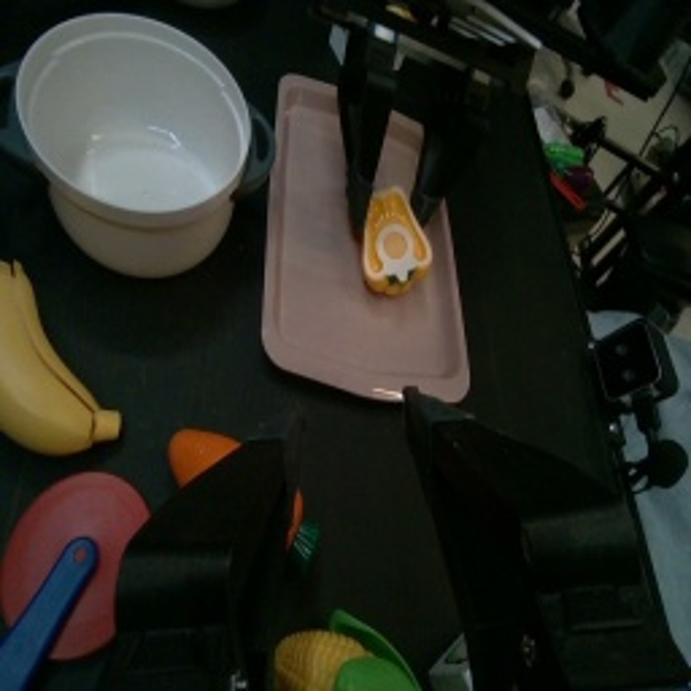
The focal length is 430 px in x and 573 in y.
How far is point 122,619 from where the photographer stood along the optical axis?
2.66 inches

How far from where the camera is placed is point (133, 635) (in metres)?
0.068

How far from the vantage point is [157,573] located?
0.069 meters

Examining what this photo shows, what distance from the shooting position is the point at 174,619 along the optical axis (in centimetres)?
6.8

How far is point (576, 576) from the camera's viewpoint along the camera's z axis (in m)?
0.071
